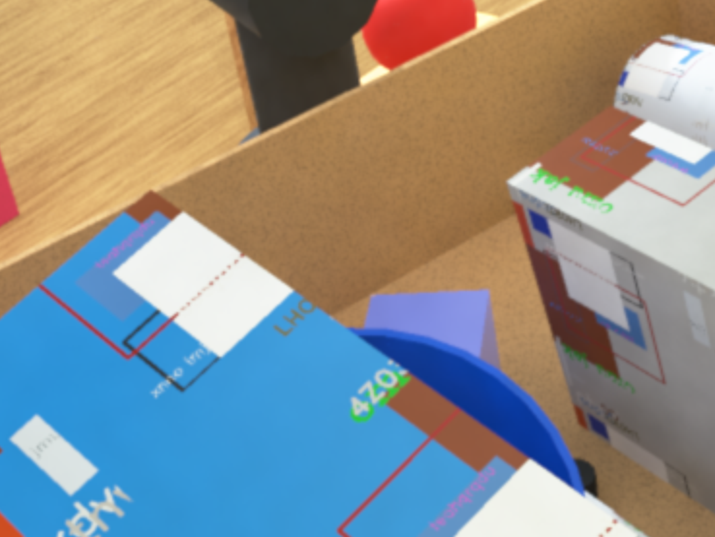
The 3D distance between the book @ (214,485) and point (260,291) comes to 0.083 metres.
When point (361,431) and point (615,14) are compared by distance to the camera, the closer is point (361,431).
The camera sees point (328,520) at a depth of 0.562 metres.
